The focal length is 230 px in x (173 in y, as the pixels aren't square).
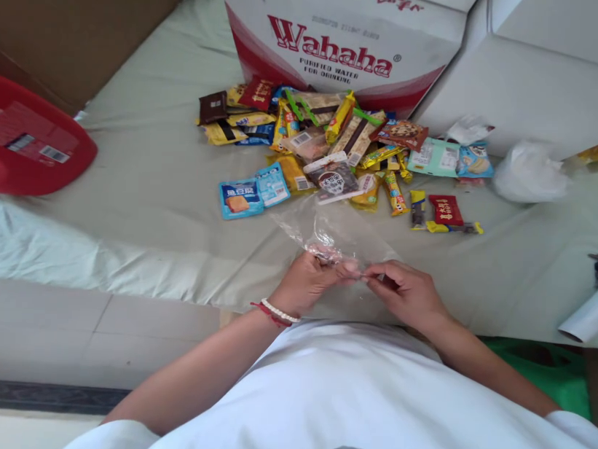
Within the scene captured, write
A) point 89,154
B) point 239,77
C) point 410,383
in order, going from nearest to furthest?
point 410,383 → point 89,154 → point 239,77

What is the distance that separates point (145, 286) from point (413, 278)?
0.385m

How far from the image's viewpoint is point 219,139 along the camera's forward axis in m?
0.431

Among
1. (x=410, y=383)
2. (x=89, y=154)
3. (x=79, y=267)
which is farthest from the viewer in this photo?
(x=89, y=154)

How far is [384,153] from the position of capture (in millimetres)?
401

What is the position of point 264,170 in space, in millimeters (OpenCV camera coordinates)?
(-56, -121, 413)

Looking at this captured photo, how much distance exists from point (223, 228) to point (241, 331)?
0.678 ft

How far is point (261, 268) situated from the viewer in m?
0.383

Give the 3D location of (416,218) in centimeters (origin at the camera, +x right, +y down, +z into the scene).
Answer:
(21.8, -1.5, 40.0)

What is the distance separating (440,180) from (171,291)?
0.543m

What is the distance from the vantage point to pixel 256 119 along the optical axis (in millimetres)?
428

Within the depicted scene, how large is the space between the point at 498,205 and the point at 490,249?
130 millimetres

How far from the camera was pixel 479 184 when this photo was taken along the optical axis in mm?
438

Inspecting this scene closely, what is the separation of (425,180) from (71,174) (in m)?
0.604

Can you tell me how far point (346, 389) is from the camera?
0.189 metres

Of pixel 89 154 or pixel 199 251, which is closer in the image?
pixel 199 251

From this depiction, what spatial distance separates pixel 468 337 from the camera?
245 mm

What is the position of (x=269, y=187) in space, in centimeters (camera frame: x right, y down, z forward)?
(-4.7, -8.2, 40.5)

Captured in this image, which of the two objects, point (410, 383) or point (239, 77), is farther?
point (239, 77)

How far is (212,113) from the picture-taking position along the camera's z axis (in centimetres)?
44.1

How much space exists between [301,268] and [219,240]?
0.525 feet

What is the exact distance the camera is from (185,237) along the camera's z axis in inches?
15.46

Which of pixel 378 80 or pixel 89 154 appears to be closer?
pixel 378 80
